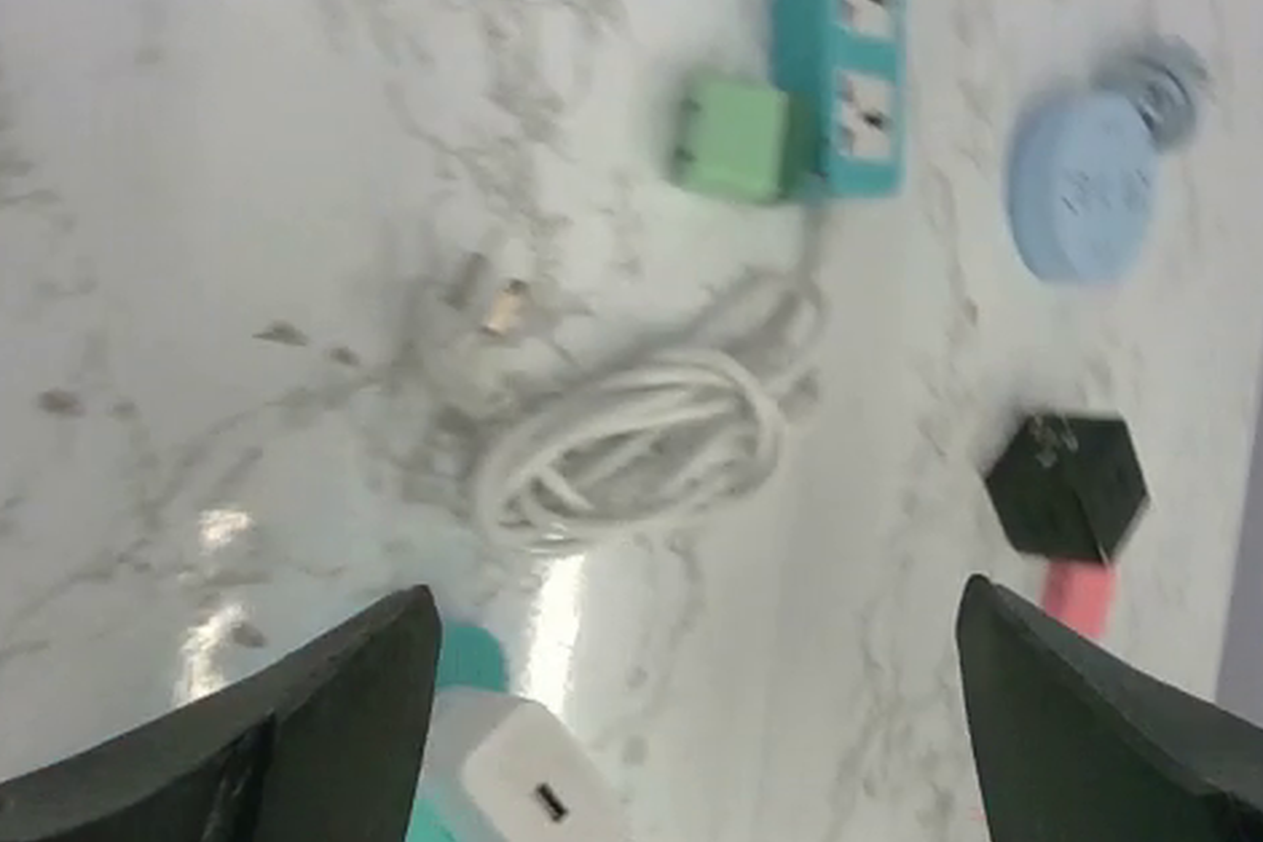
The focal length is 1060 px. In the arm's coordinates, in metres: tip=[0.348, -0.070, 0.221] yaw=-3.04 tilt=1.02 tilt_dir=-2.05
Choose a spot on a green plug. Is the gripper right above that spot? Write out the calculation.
Green plug: at (741, 148)
Spot straight below the gripper: (225, 503)
Gap right in the picture: about 0.177 m
Gap up in the picture: about 0.122 m
Picture right, in the arm's axes = (cos(yaw), sin(yaw)) = (cos(-3.04), sin(-3.04)) = (-0.995, -0.101)
Picture up, in the arm's axes = (-sin(yaw), cos(yaw)) = (0.101, -0.995)
Move = gap right * picture right + gap up * picture up = 0.177 * (-0.995, -0.101) + 0.122 * (0.101, -0.995) = (-0.164, -0.139) m
New position = tip + move = (0.348, -0.070) + (-0.164, -0.139) = (0.184, -0.209) m
Distance to move = sqrt((-0.164)^2 + (-0.139)^2) = 0.215 m
Lined up (within 0.02 m)? 0.215 >= 0.02, so no
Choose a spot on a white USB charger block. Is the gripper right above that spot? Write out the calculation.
White USB charger block: at (521, 797)
Spot straight below the gripper: (225, 503)
Gap right in the picture: about 0.048 m
Gap up in the picture: about -0.076 m
Picture right, in the arm's axes = (cos(yaw), sin(yaw)) = (cos(-3.04), sin(-3.04)) = (-0.995, -0.101)
Picture up, in the arm's axes = (-sin(yaw), cos(yaw)) = (0.101, -0.995)
Move = gap right * picture right + gap up * picture up = 0.048 * (-0.995, -0.101) + (-0.076) * (0.101, -0.995) = (-0.055, 0.071) m
New position = tip + move = (0.348, -0.070) + (-0.055, 0.071) = (0.293, 0.001) m
Distance to move = sqrt((-0.055)^2 + 0.071^2) = 0.090 m
Lined up (within 0.02 m)? 0.090 >= 0.02, so no
